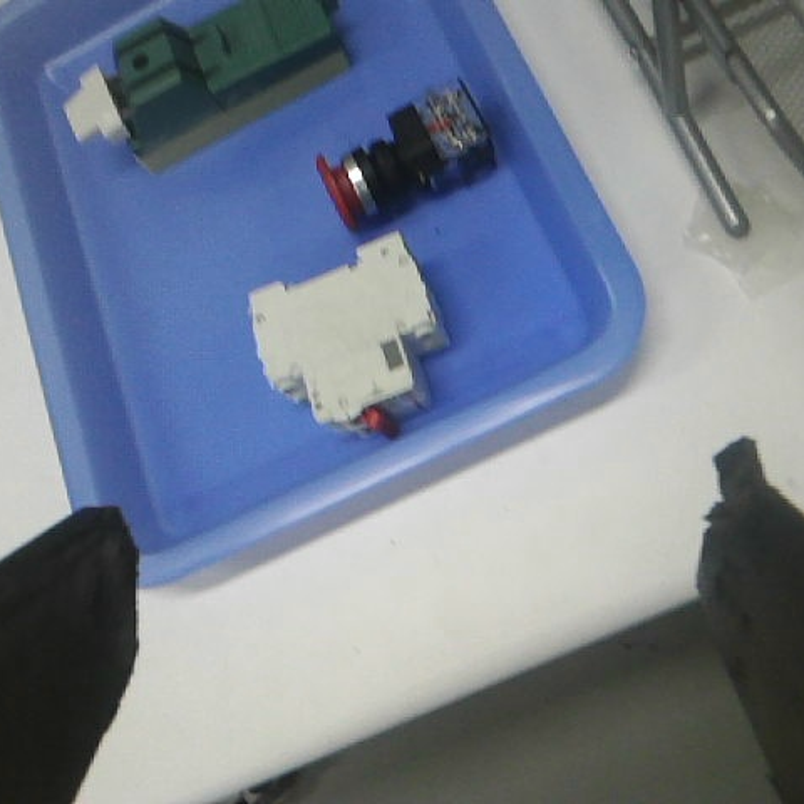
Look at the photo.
**Is the white switch inside 0.3 meters of the manipulator's finger tips? (yes/no)**
yes

**What move do the gripper fingers need, in their own frame, to reach the green block? Reply in plain English.**
Seen from the gripper's frame, the fingertips reach the green block by moving 0.084 meters left, 0.066 meters up and 0.311 meters forward.

**Is the blue tray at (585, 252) on the left or right of the gripper as seen in the photo? Reply in plain English.**
Relative to my fingers, the blue tray is on my right.

**How far does the hand have to reach forward to get level with the button? Reply in plain English.**
Projected onto the approach axis, the distance from the fingertips to the button comes to 0.273 meters.

**Is the gripper going to be short of the blue tray even after moving 0.5 meters in the direction it points? (yes/no)**
no

**In the eye-in-hand camera, how far vertically is the button from the gripper's approach line? Reply in plain English.**
Aligning the fingers with the button, as seen in the wrist camera, takes a vertical move of 0.035 meters up.

